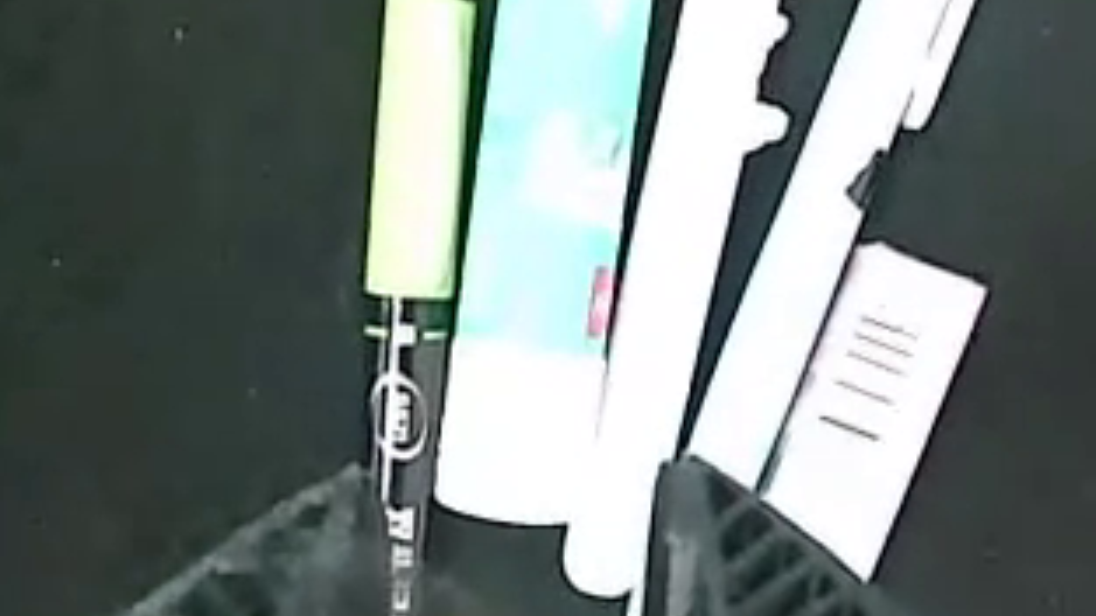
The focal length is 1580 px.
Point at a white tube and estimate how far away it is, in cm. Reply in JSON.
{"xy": [544, 194], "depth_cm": 19.9}
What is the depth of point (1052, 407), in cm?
22.3
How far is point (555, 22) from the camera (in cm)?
19.7
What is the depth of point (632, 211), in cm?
21.2
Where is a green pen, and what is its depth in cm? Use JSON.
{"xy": [393, 442], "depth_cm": 20.7}
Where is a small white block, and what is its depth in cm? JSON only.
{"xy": [877, 386], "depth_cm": 21.9}
